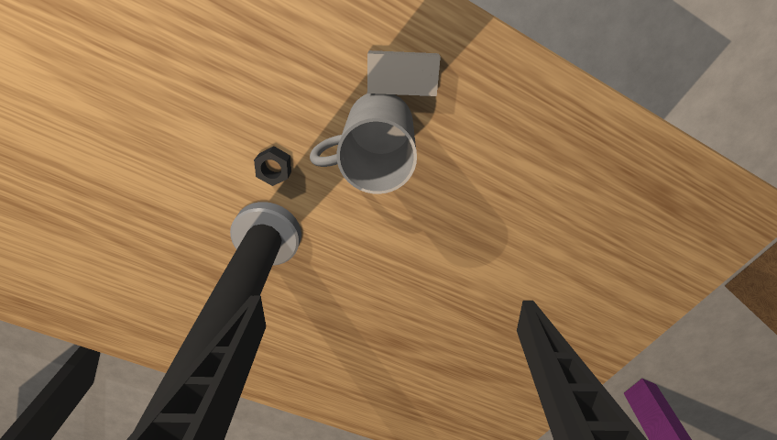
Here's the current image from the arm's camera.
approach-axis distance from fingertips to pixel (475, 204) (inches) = 14.4
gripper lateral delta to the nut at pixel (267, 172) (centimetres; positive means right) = -15.5
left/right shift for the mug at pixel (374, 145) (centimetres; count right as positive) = -2.3
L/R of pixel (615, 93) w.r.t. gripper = right
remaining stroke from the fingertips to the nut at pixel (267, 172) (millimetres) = 353
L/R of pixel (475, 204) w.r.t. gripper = right
